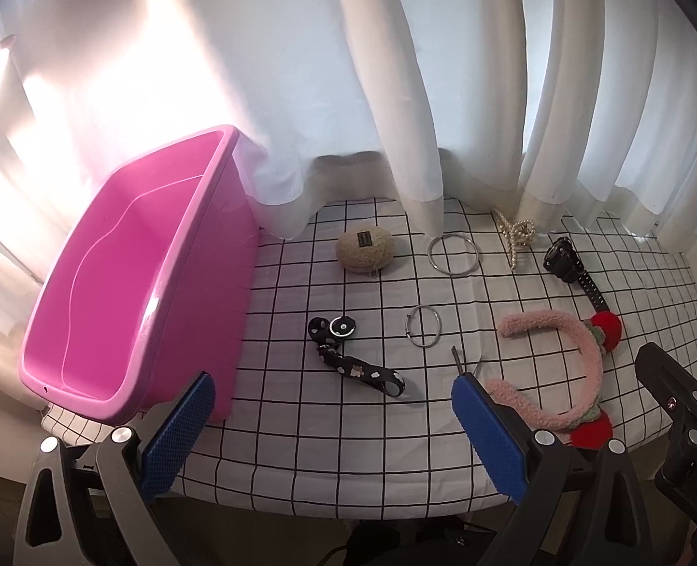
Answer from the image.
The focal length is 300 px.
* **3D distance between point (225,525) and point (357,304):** 1016 mm
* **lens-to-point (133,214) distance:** 387 mm
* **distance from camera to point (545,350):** 307 mm
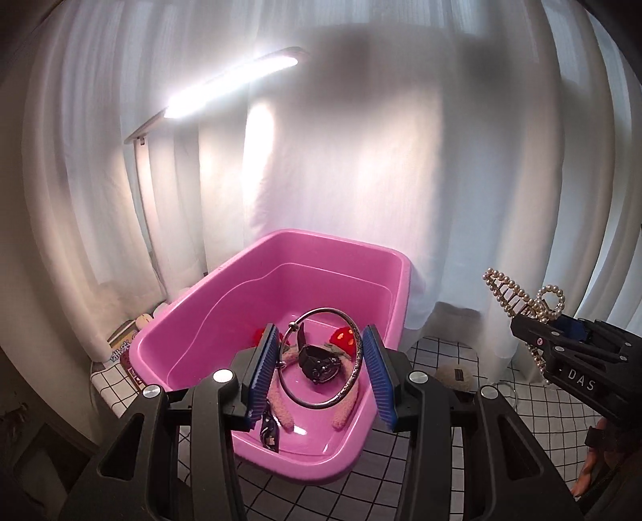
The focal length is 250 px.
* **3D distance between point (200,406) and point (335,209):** 421 mm
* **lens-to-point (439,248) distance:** 330 mm
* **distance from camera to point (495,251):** 354 mm
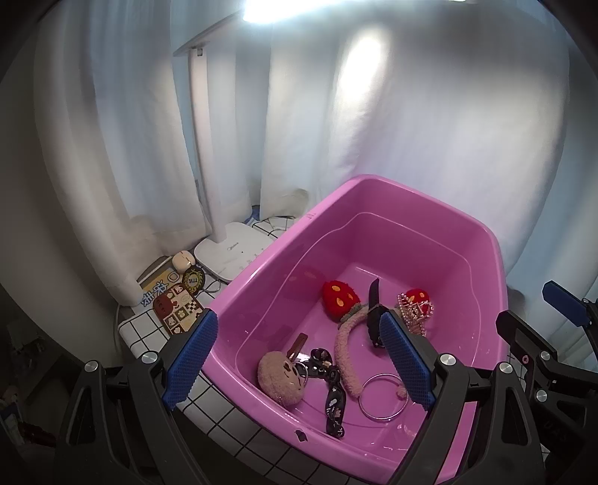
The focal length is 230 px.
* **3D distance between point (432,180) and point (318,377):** 361 mm
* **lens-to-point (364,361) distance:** 311 mm
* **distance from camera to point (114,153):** 264 mm
